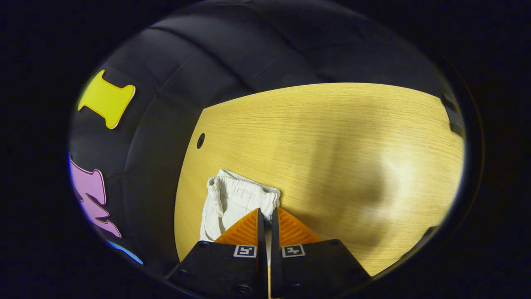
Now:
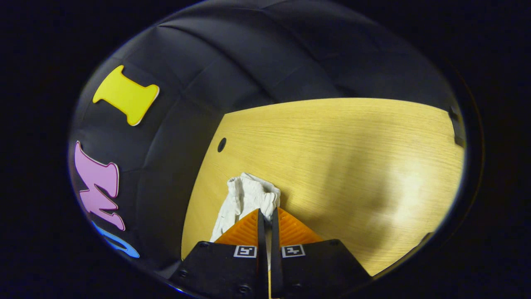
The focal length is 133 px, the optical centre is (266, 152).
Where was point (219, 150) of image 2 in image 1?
[198, 146]
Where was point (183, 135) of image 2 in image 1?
[163, 133]
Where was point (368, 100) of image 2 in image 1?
[352, 84]
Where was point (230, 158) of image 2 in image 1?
[209, 154]
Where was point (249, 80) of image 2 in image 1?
[227, 73]
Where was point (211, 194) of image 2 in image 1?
[194, 194]
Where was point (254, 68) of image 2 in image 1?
[232, 61]
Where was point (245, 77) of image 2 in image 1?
[223, 70]
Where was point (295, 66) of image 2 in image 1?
[274, 56]
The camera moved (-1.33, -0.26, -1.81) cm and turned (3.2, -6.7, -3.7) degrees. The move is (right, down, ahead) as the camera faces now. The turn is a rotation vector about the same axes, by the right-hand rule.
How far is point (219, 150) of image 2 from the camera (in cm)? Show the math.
Same point in image 1: (198, 146)
Lens distortion: too large to triangulate
Depth ~ 47.4 cm
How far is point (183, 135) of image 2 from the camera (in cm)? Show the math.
Same point in image 1: (163, 133)
Lens distortion: too large to triangulate
Depth ~ 50.9 cm
